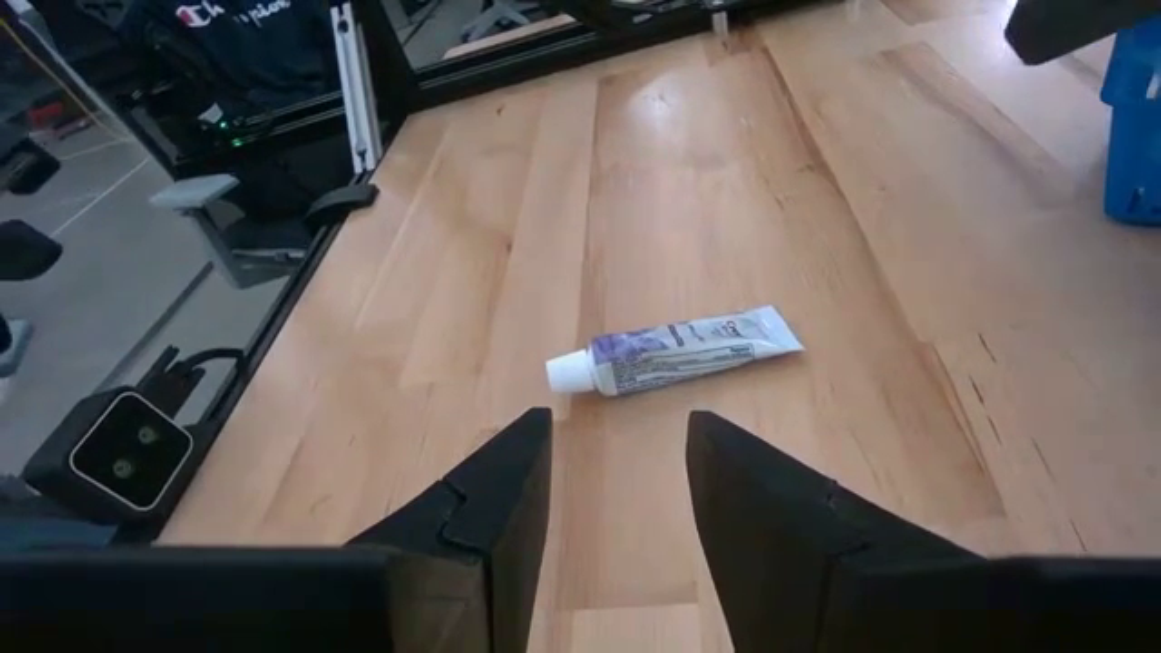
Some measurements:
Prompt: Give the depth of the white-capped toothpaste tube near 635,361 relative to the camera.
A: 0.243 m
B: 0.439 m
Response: A

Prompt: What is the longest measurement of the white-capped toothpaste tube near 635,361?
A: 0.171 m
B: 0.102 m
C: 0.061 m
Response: B

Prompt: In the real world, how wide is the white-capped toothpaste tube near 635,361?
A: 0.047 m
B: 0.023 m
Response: B

